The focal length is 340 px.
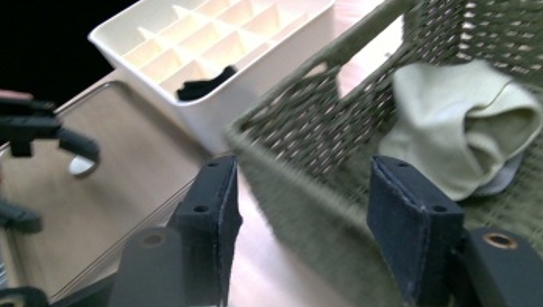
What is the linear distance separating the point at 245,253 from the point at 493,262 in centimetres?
22.0

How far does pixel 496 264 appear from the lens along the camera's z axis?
0.060 meters

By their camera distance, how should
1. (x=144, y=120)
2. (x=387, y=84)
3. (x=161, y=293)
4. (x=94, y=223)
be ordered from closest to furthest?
1. (x=161, y=293)
2. (x=387, y=84)
3. (x=94, y=223)
4. (x=144, y=120)

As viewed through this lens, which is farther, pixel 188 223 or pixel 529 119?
pixel 529 119

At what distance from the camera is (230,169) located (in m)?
0.092

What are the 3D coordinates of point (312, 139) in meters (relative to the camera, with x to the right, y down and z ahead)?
(0.029, -0.010, 0.238)

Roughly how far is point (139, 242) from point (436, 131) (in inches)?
8.05

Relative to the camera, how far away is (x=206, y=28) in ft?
1.453

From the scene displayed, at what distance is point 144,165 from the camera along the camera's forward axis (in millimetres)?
365

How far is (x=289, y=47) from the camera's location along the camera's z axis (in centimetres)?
31.7

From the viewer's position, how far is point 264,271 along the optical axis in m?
0.250

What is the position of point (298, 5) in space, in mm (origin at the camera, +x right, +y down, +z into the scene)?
(31, -172, 394)

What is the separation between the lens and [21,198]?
38.7 cm

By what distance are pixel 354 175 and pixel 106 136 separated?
1.025ft

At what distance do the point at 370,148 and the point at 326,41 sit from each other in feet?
0.429

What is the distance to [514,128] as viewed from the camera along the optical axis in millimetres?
214

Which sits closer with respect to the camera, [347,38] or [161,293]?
[161,293]

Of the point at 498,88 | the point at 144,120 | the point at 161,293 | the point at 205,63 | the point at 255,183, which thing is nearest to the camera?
the point at 161,293

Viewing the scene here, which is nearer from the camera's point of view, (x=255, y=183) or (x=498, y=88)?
(x=255, y=183)

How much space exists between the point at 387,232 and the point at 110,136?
0.407m

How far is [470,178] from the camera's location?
215mm

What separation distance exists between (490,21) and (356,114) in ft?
0.502

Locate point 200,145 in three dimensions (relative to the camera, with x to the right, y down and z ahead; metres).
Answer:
(-0.075, -0.008, 0.358)
